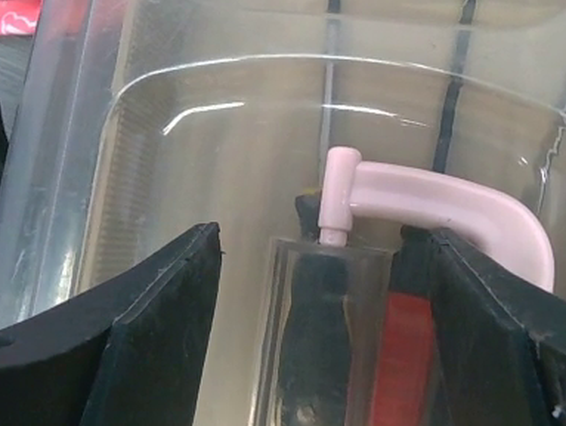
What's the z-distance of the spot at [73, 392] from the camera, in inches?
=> 2.8
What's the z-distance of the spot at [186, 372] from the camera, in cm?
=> 12.2
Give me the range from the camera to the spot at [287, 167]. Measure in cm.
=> 20.7
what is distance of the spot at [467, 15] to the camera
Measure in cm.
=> 20.2
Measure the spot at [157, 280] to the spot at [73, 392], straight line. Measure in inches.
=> 1.5
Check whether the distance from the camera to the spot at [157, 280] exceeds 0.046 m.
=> Yep.
